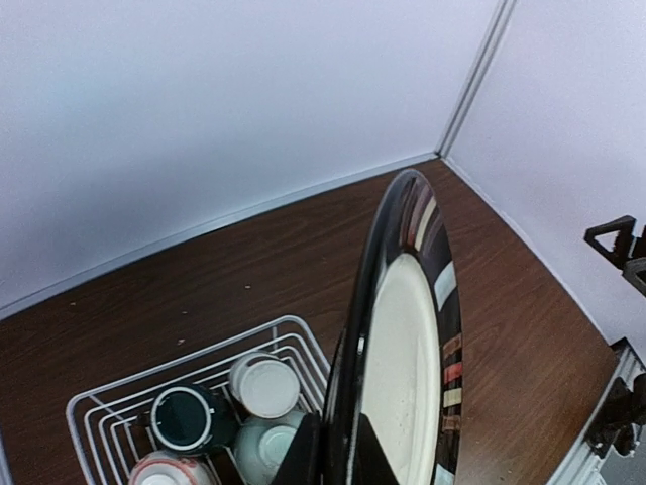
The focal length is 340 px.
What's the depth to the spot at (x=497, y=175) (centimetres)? About 79.0 cm.
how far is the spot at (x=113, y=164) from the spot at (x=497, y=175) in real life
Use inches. About 32.9 in.
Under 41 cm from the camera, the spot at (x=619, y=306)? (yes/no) No.
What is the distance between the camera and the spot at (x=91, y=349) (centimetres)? About 41.9 cm.
